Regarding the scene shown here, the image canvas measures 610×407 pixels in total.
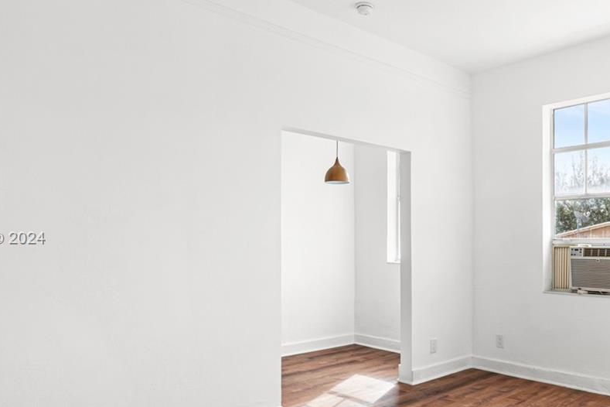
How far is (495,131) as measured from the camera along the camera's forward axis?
499 cm

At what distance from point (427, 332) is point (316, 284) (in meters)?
1.89

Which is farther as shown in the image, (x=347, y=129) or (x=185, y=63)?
(x=347, y=129)

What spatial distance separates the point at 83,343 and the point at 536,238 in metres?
3.49

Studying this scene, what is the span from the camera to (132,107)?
3353 mm

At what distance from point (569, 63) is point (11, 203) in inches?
160

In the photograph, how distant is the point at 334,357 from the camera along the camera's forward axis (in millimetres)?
5841

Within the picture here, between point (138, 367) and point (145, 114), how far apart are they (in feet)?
4.64

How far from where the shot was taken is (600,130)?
14.0ft

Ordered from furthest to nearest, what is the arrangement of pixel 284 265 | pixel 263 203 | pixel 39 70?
1. pixel 284 265
2. pixel 263 203
3. pixel 39 70

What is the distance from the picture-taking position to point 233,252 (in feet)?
12.0

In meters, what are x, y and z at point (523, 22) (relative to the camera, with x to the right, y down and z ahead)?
(1.65, -1.36, 3.99)

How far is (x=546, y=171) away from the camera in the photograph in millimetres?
4601

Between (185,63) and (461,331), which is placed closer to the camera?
(185,63)

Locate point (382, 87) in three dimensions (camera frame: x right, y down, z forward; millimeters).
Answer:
(667, -939, 4543)

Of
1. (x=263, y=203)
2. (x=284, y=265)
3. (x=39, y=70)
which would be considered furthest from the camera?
(x=284, y=265)

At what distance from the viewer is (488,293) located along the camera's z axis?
16.2 ft

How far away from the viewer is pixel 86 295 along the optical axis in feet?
10.3

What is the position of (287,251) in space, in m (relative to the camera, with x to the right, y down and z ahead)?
(-0.14, 0.54, 6.13)

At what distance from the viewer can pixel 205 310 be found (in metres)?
3.51

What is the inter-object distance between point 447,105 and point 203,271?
2.80 m

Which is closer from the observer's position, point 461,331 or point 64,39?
point 64,39

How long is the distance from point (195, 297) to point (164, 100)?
1.16 meters
